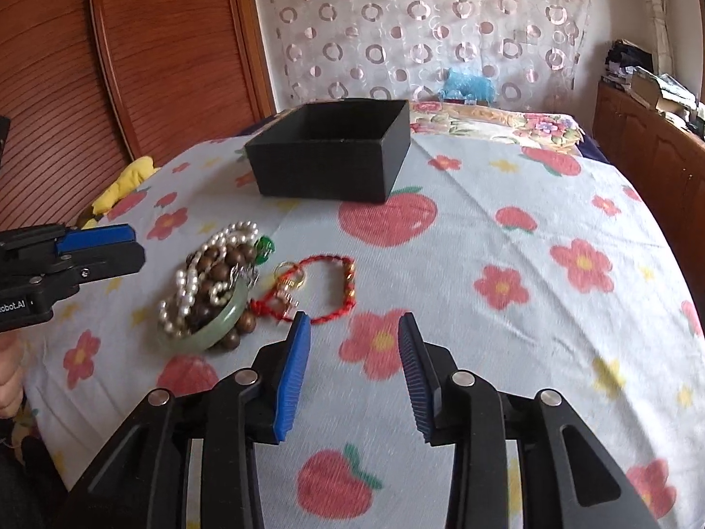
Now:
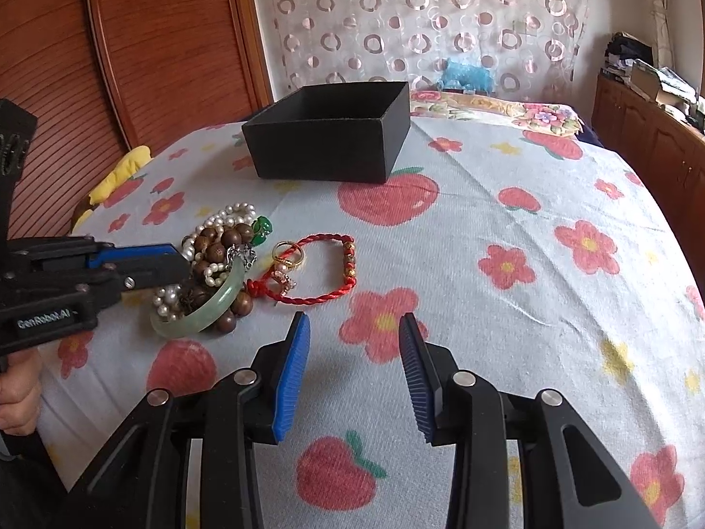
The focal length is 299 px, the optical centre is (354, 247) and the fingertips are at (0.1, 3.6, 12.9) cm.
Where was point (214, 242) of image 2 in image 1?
[218, 261]
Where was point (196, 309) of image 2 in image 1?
[202, 327]
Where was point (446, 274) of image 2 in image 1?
[442, 295]
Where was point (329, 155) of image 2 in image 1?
[329, 175]
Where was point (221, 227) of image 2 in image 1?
[225, 246]
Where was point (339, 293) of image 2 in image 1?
[339, 313]
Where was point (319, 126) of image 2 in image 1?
[320, 147]
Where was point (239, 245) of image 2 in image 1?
[242, 265]
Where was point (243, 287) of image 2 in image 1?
[247, 306]
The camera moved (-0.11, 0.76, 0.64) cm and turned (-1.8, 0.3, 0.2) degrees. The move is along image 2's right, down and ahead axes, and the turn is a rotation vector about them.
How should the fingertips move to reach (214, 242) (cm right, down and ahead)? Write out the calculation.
Same point in image 1: (218, 261)
Lens distortion: too large to triangulate
Depth by eye ≈ 17.7 cm
Right of the camera ≈ -9.0 cm
Down from the camera ≈ -0.3 cm
From the fingertips = (right, down, depth) - fingertips = (-9.0, -0.3, 17.7) - (0.1, 3.6, 12.9) = (-9.1, -3.9, 4.8) cm
Between the fingers? no
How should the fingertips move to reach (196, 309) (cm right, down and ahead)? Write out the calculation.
Same point in image 1: (202, 327)
Lens distortion: too large to triangulate
Depth by eye ≈ 14.5 cm
Right of the camera ≈ -8.7 cm
Down from the camera ≈ 3.4 cm
From the fingertips = (right, down, depth) - fingertips = (-8.7, 3.4, 14.5) - (0.1, 3.6, 12.9) = (-8.8, -0.2, 1.6) cm
Between the fingers? no
